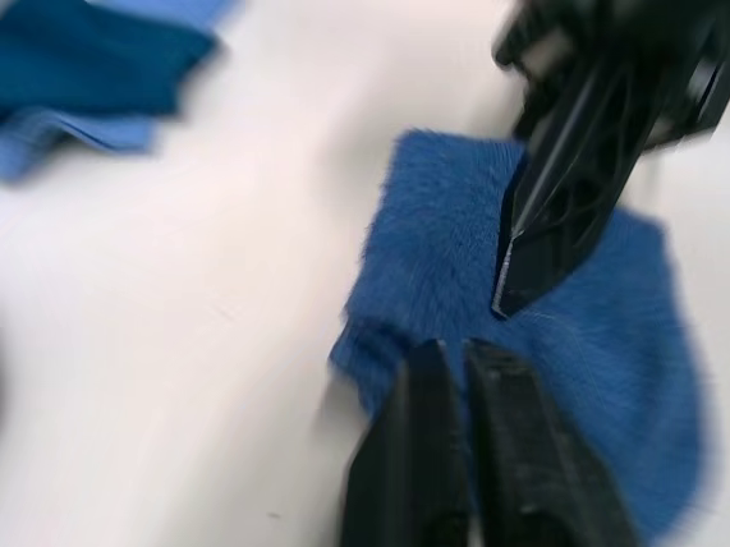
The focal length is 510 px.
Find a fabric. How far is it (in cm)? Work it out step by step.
Position in the image: (604, 339)
Edges: (366, 245), (700, 396)
Size in the image = sqrt((700 - 366)^2 + (396 - 245)^2) = 367 px
Physical size ≈ 9.5 cm
Distance from the camera = focal length * physical size / size in the image = 510 * 9.5 / 367 = 13.2 cm
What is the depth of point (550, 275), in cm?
13.0
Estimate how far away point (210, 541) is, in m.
0.12
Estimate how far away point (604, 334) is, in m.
0.13
